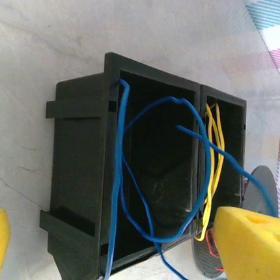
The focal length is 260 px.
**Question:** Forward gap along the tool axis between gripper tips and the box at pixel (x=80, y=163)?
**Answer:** 88 mm

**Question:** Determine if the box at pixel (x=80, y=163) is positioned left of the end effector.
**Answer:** yes

